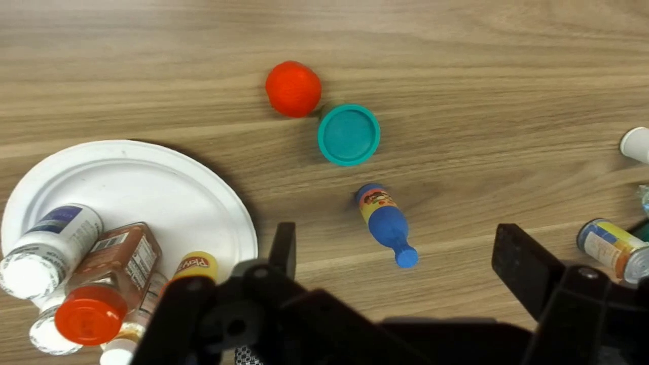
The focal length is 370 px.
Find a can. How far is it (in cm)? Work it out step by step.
Location: (613, 250)
Edge pixels: (607, 266), (626, 230)
Span in the image = √((626 - 607)² + (266 - 230)²) = 41 px
Real span ≈ 4.3 cm
Depth = focal length × real span / span in the image = 370 × 4.3 / 41 = 38.8 cm
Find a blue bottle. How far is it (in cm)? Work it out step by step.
Location: (385, 221)
Edge pixels: (371, 234), (405, 217)
Span in the image = √((405 - 371)² + (234 - 217)²) = 38 px
Real span ≈ 3.2 cm
Depth = focal length × real span / span in the image = 370 × 3.2 / 38 = 31.2 cm
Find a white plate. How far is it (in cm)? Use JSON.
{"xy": [167, 183], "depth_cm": 34.1}
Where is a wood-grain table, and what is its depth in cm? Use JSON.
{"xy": [289, 189], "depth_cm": 36.6}
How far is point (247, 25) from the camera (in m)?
0.304
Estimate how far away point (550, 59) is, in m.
0.350
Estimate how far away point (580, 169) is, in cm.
40.6
